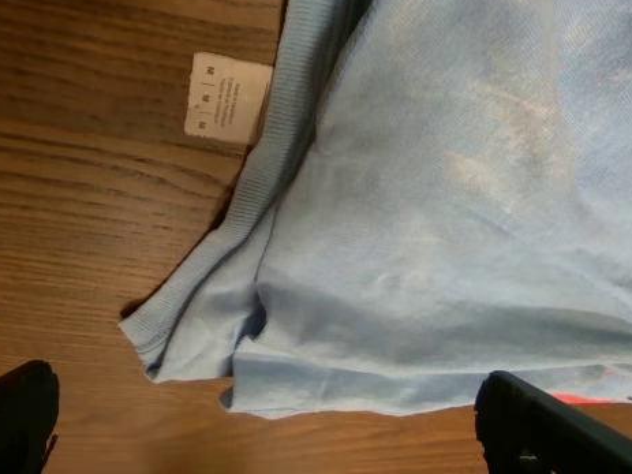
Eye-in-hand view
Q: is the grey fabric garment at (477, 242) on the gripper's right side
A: Yes
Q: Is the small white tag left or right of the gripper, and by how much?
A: 1.1cm to the left, roughly.
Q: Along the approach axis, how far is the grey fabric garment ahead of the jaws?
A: It's 9.2cm.
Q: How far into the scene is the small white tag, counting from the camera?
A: Looks like 13.7cm.
